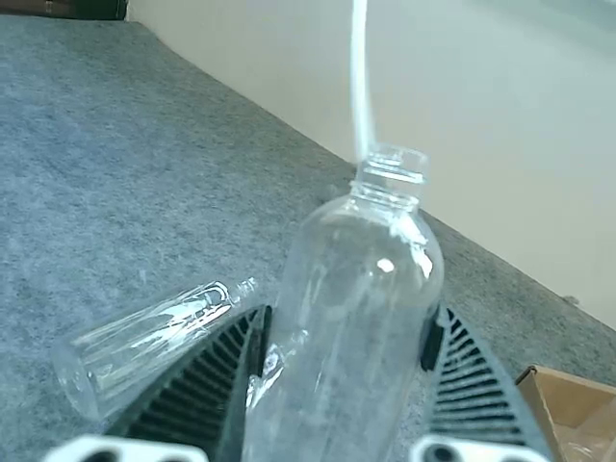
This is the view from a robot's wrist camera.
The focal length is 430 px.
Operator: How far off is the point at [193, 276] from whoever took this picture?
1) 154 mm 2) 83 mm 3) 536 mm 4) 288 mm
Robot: 4
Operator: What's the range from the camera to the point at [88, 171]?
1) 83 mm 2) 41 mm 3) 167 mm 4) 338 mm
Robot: 4
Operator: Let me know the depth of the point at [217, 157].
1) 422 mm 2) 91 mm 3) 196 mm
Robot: 1
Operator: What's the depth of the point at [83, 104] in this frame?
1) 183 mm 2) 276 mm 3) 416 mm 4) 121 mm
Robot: 3
